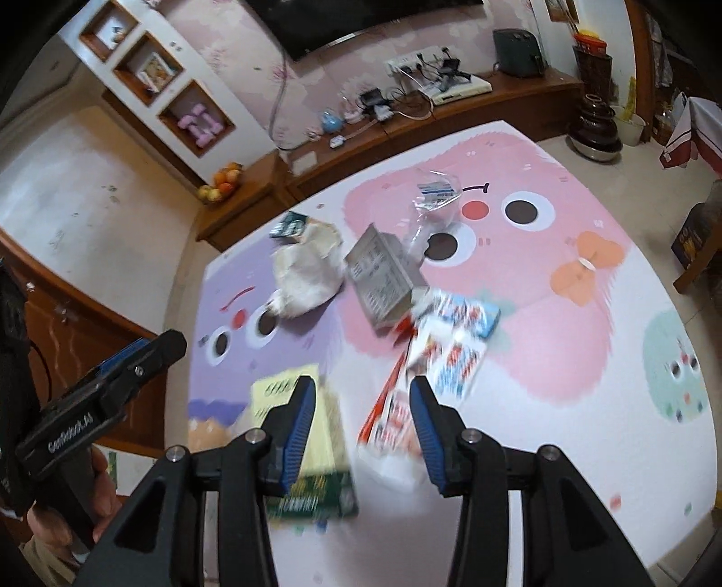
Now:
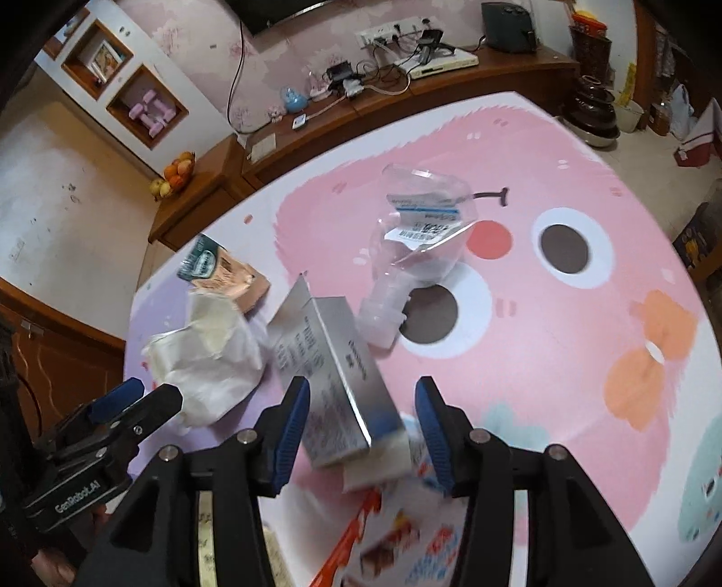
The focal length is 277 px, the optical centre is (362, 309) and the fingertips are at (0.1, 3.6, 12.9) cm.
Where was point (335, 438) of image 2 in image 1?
[392, 294]
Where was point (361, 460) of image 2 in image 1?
[407, 306]
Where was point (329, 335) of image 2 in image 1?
[389, 247]
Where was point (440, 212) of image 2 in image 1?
[444, 192]
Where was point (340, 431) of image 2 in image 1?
[395, 290]
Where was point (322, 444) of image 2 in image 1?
[384, 303]
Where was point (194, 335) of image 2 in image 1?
[307, 248]
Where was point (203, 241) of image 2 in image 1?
[292, 214]
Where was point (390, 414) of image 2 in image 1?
[422, 283]
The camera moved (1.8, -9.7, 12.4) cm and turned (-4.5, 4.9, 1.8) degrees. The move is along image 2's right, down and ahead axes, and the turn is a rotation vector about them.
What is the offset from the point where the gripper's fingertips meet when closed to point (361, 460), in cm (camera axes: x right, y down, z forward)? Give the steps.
Same point in image 1: (407, 306)
Lens distortion: too large to triangulate
Depth ≈ 12.0 cm
Right of the camera ≈ -0.1 cm
Down from the camera ≈ 7.3 cm
From the fingertips = (right, down, depth) - fingertips = (-0.1, 7.3, 12.0) - (0.1, 3.6, 12.9) = (-0.2, 3.7, -0.9) cm
Would the fingertips close on that exact spot? no
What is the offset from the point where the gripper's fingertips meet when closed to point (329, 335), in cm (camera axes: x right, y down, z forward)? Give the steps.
Same point in image 1: (389, 247)
Lens distortion: small
With the camera's turn undone = (389, 247) rotated by (4.5, -4.9, -1.8) degrees = (363, 224)
Parallax in y = 224 - 335 = -111 px
Pixels from centre = 224 - 309 = -85 px
Depth = (focal length · move down - pixels from centre · move ahead) / parallax = (277 · (-9.7) - (-85) · 12.4) / (-111) = (-2686.9 - (-1054)) / (-111) = -1632.9 / (-111) = 14.7 cm
Right of the camera = (x - centre x) · depth / focal length = (329 - 362) · 14.7 / 277 = -1.8 cm
Down from the camera = (y - centre y) · depth / focal length = (335 - 309) · 14.7 / 277 = 1.4 cm
From the fingertips = (right, down, depth) - fingertips = (-1.8, 1.4, 14.7) - (0.1, 3.6, 12.9) = (-1.9, -2.2, 1.8) cm
Would the fingertips close on that exact spot? no
